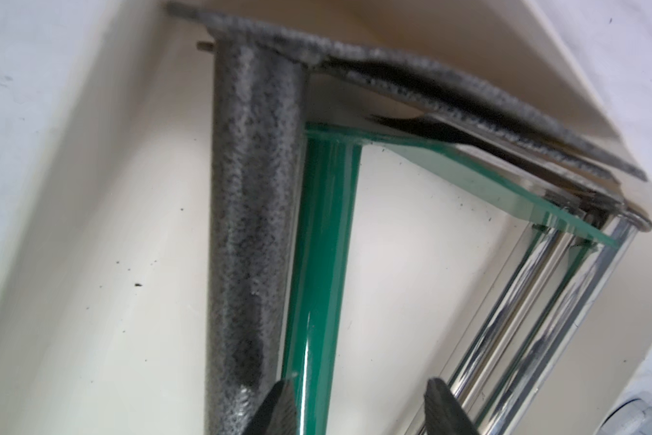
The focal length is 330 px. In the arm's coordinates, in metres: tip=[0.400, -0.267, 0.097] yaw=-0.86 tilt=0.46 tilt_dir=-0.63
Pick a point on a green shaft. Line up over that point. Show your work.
Green shaft: pixel (313, 343)
Going straight down, the gripper lands at: (306, 316)
Error right in the picture: about 0.002 m
Error up in the picture: about -0.012 m
Picture right, in the arm's axes = (cos(yaw), sin(yaw)) = (cos(-0.86), sin(-0.86)) = (0.652, -0.758)
Picture up, in the arm's axes = (-sin(yaw), cos(yaw)) = (0.758, 0.652)
Move = error right * picture right + error up * picture up = 0.002 * (0.652, -0.758) + (-0.012) * (0.758, 0.652) = (-0.008, -0.009) m
New position = tip + move = (0.400, -0.267) + (-0.008, -0.009) = (0.392, -0.276) m
Length of the move = sqrt((-0.008)^2 + (-0.009)^2) = 0.012 m
Lined up to begin with (within 0.02 m)? 0.012 < 0.02, so yes
